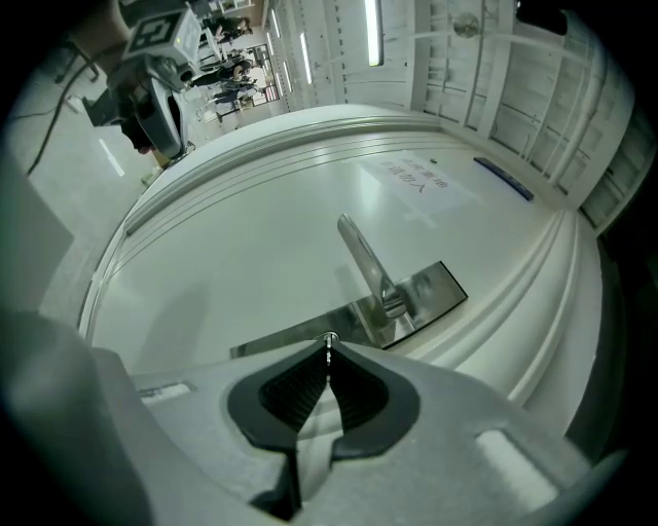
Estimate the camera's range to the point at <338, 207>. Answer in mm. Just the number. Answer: 311
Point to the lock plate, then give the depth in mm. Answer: <444, 290>, 183 mm
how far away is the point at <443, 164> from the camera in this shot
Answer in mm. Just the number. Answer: 401
